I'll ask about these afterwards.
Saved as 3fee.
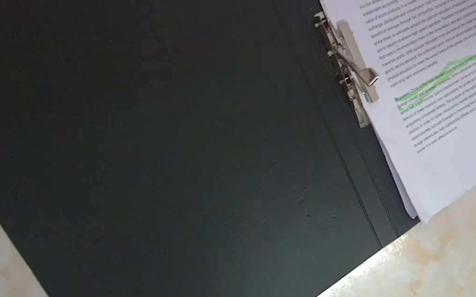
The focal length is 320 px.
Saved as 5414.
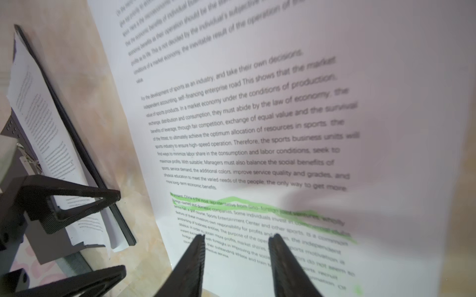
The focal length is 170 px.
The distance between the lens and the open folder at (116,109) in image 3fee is 9.9 inches.
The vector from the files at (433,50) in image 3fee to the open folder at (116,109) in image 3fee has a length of 11.1 inches.
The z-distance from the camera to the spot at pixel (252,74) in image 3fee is 10.3 inches.
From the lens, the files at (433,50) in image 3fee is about 11.0 inches away.
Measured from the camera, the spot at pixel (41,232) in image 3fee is 9.7 inches away.
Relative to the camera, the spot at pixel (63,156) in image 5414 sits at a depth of 10.8 inches.
